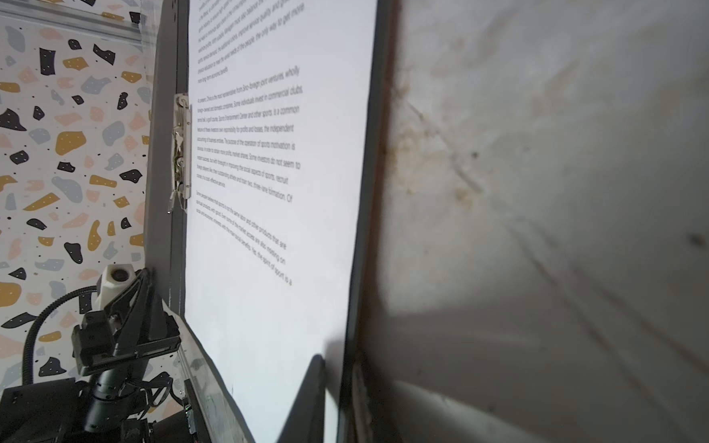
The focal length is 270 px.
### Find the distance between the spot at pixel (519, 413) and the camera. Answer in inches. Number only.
2.3

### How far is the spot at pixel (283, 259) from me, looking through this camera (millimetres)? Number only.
112

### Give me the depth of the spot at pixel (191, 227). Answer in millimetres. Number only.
225

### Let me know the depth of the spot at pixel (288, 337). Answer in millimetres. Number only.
112

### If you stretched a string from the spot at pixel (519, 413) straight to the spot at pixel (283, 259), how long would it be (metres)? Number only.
0.086

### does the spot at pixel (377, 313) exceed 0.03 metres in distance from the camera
yep

